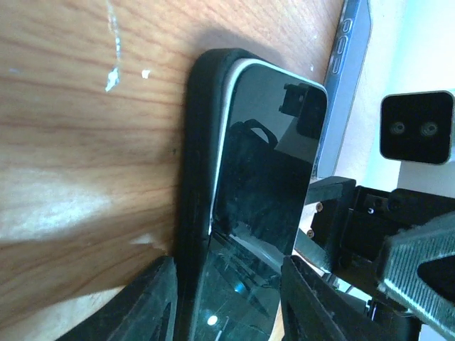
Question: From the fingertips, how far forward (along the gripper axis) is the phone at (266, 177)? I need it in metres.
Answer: Approx. 0.023 m.

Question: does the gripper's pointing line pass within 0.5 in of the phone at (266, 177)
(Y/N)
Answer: N.

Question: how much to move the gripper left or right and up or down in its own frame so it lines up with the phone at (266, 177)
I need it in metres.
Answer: 0.014 m to the right / 0.025 m up.

